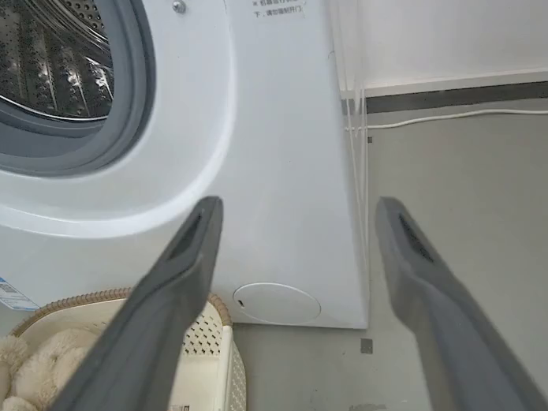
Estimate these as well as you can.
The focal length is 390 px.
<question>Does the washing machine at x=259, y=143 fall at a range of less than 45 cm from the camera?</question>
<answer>Yep</answer>
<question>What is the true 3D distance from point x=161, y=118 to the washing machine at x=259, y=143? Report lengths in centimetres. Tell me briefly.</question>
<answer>About 9.4 cm, straight-line.</answer>
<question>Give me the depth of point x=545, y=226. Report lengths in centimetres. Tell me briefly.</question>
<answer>Around 59.5 cm.</answer>
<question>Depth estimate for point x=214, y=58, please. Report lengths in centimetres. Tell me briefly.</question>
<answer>Depth: 28.0 cm.</answer>
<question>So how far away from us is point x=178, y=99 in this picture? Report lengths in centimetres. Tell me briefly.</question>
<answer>31.6 cm or so.</answer>
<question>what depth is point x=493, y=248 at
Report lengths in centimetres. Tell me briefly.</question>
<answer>Its depth is about 59.4 cm.</answer>
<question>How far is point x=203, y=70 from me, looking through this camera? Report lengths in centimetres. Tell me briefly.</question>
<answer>Depth: 29.1 cm.</answer>
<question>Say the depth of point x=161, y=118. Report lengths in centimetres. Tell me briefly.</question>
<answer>Its depth is about 33.5 cm.</answer>
